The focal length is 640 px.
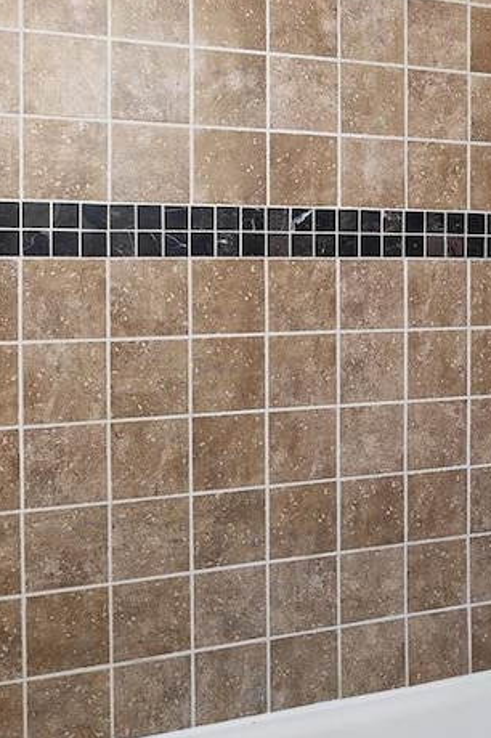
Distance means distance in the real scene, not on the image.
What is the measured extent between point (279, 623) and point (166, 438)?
18.3 inches

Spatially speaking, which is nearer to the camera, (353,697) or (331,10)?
(331,10)

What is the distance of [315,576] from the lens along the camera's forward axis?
4.72ft

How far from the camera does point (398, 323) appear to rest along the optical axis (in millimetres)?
1395

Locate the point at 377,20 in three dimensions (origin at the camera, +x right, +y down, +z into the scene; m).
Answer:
(0.28, -0.75, 1.27)

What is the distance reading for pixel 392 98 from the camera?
131 cm

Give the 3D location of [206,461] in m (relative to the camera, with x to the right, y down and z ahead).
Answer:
(-0.08, 0.17, 1.33)

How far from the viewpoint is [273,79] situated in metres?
1.23

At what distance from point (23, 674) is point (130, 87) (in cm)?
113

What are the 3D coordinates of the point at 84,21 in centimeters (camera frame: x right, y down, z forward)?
(-31, -66, 112)

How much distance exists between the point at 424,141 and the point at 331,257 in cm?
34

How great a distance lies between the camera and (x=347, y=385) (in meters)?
1.38

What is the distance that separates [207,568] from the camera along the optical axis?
1368 millimetres

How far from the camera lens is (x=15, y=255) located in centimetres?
116

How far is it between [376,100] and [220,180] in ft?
1.28

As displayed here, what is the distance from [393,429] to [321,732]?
0.62 meters

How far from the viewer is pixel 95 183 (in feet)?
3.87

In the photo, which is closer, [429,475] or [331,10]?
[331,10]

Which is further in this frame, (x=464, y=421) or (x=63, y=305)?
(x=464, y=421)

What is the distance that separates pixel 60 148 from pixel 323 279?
1.92ft

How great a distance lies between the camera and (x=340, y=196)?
4.31 ft
